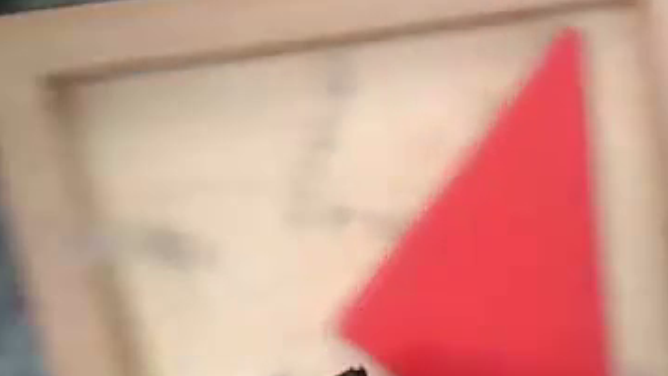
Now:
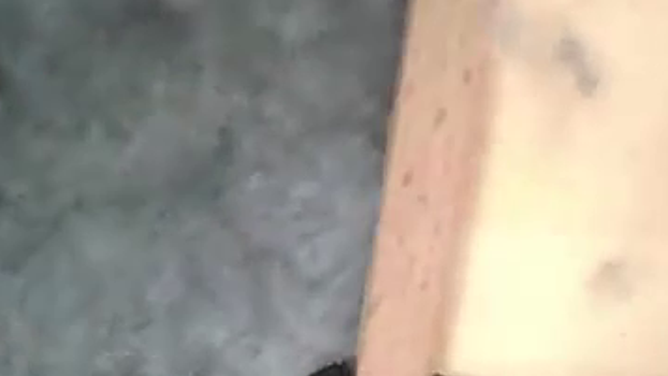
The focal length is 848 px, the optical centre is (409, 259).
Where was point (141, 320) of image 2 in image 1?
out of view
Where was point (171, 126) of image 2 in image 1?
out of view
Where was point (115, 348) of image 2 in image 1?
out of view
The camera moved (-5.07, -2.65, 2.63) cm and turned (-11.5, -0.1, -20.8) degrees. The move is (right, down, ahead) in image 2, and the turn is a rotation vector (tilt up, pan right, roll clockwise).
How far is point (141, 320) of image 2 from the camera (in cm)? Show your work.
Match in image 1: out of view, so can't triangulate
Estimated depth: about 11.9 cm
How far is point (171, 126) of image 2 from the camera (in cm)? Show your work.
Match in image 1: out of view, so can't triangulate
Estimated depth: about 11.1 cm
